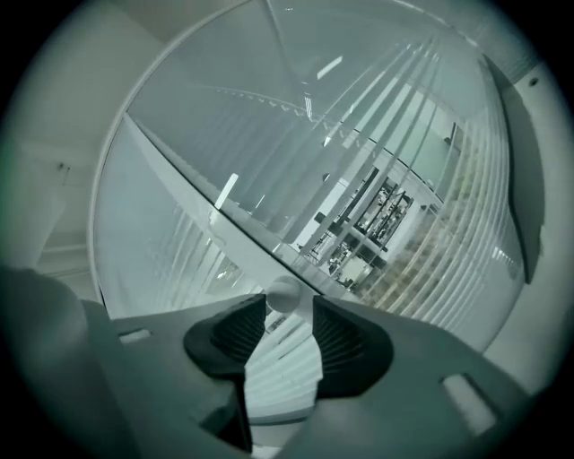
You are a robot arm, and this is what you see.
### Estimate the true distance between the surface at x=244, y=142 and the white knob at x=285, y=293. Use inches.
I'd say 7.2 in.

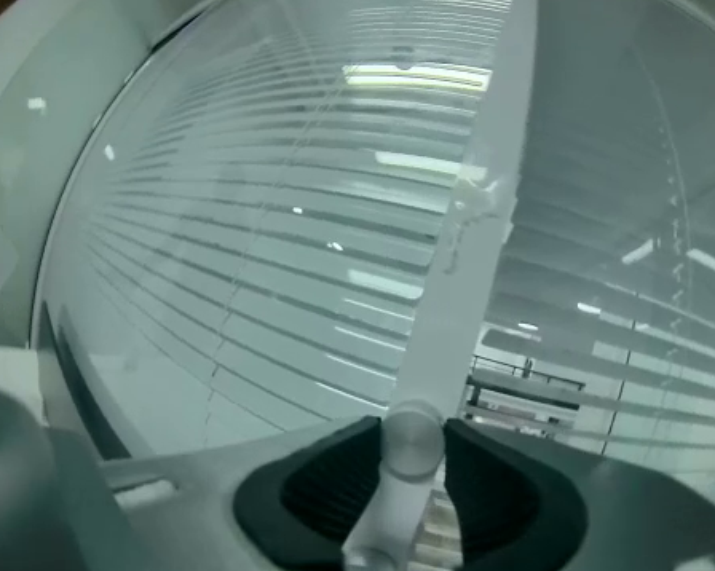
### Estimate the true distance between the surface at x=519, y=289 and the pale tilt wand at x=410, y=445. Use inches.
I'd say 4.2 in.

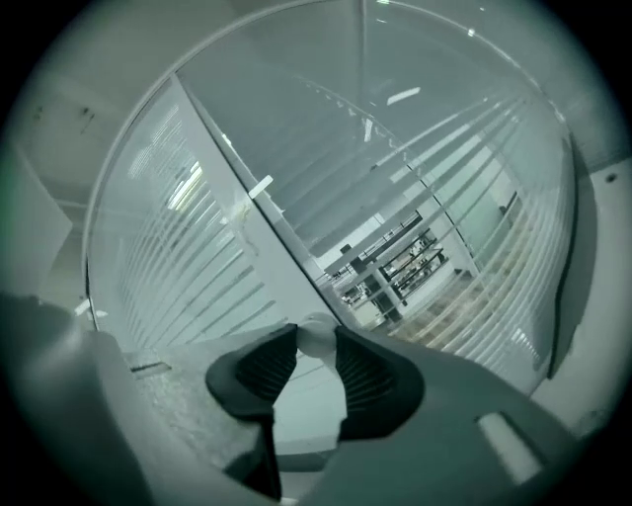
### Estimate the true distance between the surface at x=283, y=194 and the white tilt knob at x=314, y=330. Use inches.
I'd say 5.0 in.

